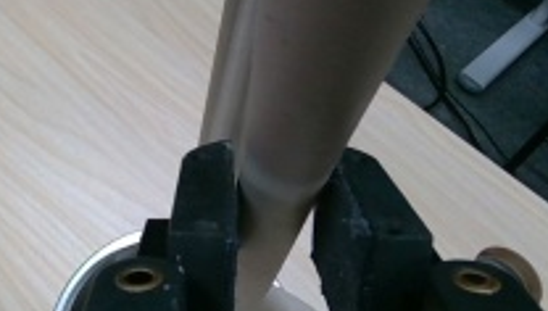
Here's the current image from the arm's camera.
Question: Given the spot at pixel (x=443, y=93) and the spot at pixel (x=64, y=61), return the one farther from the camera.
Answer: spot at pixel (x=443, y=93)

